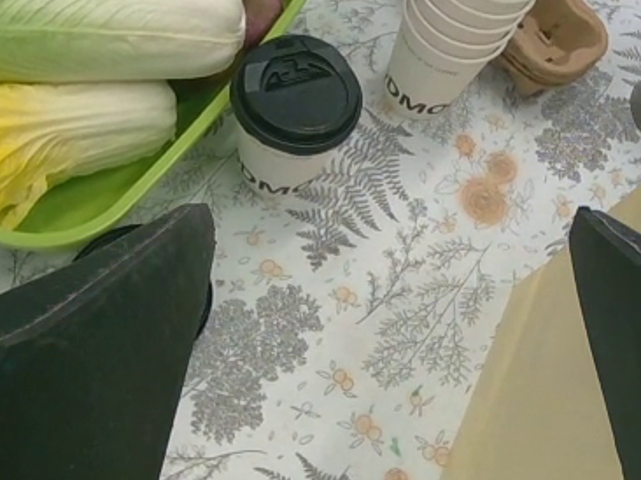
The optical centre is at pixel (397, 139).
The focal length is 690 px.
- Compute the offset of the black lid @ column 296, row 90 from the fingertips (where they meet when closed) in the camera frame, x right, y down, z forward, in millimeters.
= (-66, -51, 313)
